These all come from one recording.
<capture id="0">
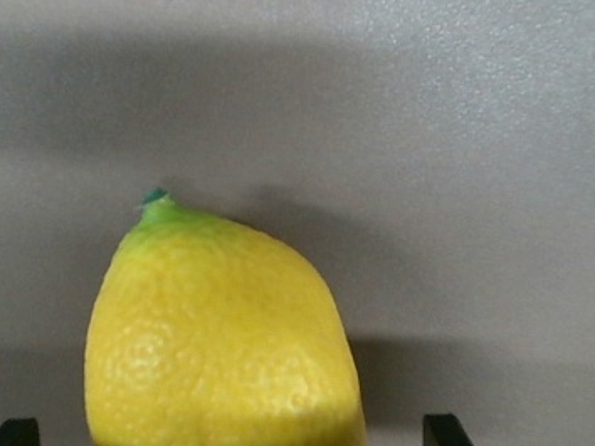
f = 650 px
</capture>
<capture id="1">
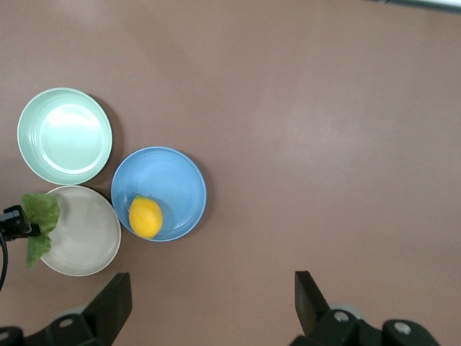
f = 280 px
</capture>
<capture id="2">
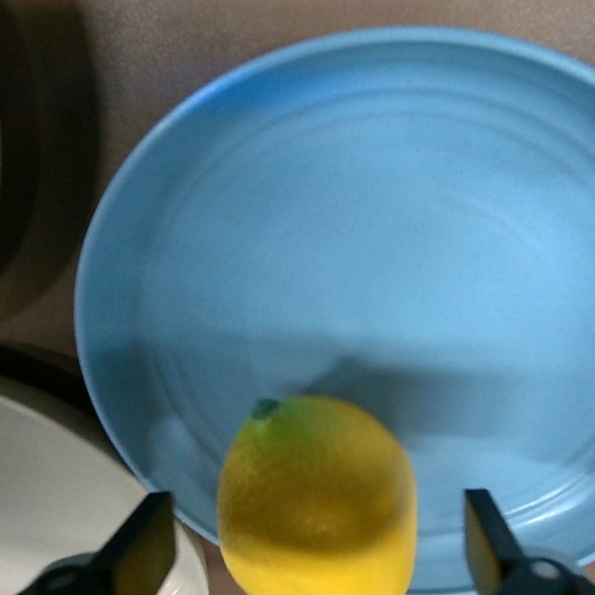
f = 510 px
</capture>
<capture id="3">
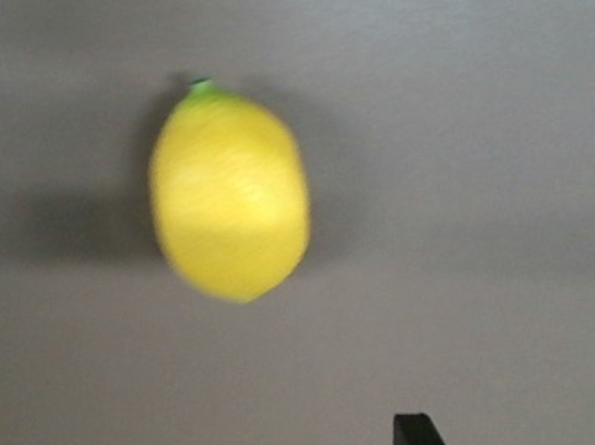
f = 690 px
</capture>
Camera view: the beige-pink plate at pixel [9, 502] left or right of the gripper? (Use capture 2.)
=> Left
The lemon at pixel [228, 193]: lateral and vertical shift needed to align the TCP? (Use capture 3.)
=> Right 0.008 m, up 0.041 m
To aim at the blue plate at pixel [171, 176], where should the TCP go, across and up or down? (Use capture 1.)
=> Left 0.113 m, up 0.005 m
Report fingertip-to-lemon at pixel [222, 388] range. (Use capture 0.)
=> About 0.045 m
